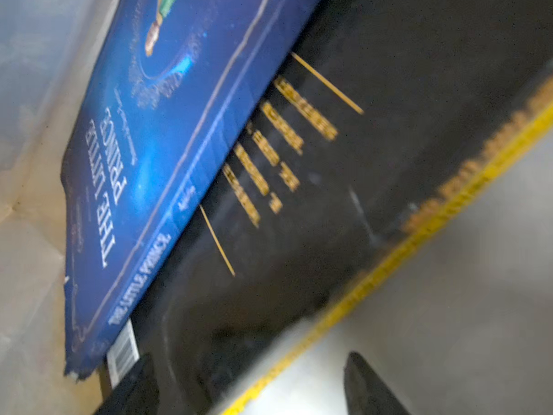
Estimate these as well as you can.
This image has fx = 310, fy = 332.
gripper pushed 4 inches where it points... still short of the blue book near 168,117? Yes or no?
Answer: No.
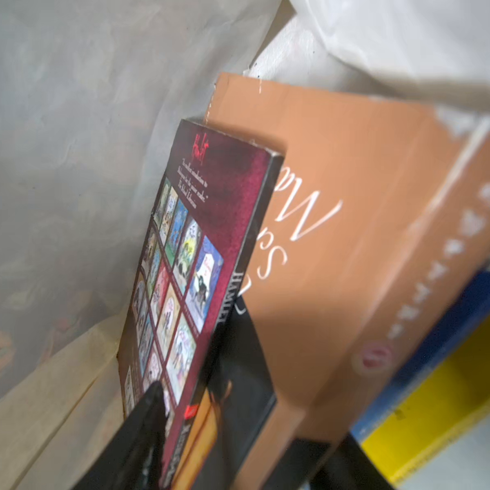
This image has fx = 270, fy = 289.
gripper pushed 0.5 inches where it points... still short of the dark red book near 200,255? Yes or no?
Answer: Yes.
